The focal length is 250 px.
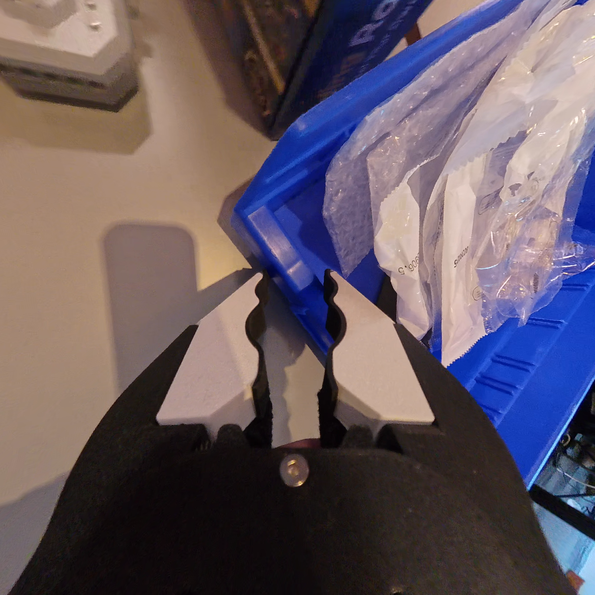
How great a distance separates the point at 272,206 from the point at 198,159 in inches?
2.27

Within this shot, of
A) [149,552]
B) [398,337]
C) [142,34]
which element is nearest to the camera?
[149,552]

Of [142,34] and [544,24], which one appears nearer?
[544,24]

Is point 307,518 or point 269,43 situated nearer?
point 307,518

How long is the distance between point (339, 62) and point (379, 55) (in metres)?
0.03

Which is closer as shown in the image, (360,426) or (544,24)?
(360,426)

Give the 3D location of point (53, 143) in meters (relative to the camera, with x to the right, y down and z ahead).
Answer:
(-0.126, -0.079, 0.129)

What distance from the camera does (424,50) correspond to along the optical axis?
10.1 cm

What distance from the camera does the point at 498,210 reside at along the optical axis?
12.5cm

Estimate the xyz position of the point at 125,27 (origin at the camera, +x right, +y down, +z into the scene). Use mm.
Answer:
(-78, -123, 114)

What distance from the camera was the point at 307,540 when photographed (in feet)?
0.13

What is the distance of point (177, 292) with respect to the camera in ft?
0.51

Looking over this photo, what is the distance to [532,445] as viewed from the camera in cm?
15.1

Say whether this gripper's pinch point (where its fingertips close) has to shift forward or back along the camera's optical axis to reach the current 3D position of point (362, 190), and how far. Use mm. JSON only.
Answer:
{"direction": "back", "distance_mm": 21}

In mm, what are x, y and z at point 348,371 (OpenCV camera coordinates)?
(15, 22, 75)

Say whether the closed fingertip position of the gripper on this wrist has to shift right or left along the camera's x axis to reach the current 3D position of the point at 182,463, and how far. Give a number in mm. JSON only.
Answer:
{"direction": "left", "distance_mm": 23}

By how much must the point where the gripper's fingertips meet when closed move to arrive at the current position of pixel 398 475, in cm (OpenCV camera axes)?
(1.9, 5.0, -10.4)

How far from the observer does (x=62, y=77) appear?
0.375ft

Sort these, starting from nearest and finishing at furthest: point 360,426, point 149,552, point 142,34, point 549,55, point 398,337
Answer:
point 149,552, point 360,426, point 398,337, point 549,55, point 142,34

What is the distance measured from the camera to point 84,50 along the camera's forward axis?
0.11m

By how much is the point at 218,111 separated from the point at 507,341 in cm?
27.4

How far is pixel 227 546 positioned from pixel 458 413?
58 mm

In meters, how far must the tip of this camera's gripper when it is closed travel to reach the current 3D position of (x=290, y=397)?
0.10

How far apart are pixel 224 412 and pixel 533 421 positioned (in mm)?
200

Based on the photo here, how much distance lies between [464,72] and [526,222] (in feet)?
0.28

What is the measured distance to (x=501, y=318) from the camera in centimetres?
16.0

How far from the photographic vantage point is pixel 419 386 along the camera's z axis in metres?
0.07
